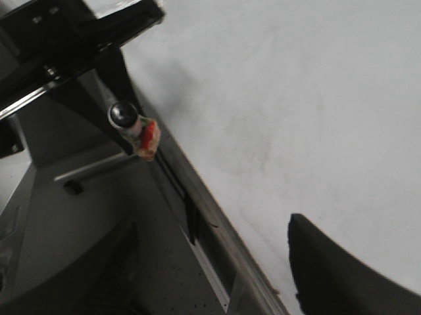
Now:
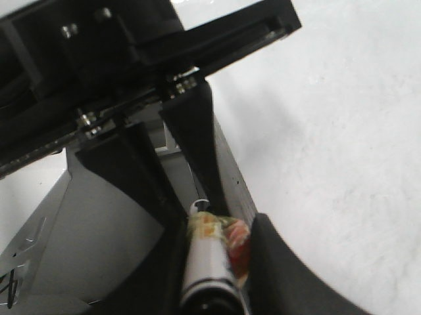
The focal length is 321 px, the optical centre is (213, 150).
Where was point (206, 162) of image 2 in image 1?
moved
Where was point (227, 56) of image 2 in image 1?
moved
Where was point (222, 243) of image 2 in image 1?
moved
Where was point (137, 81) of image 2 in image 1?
moved
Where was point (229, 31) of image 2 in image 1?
moved
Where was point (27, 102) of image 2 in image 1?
moved
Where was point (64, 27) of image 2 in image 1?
moved
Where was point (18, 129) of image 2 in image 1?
moved
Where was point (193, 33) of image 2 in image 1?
moved
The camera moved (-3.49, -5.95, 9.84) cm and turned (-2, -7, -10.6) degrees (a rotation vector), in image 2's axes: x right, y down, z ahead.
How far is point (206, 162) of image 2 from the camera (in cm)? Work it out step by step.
Same point in image 1: it moved, so can't triangulate
Depth by eye ≈ 13.9 cm
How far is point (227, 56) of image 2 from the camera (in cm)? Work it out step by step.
Same point in image 1: it moved, so can't triangulate
Depth by eye ≈ 13.3 cm
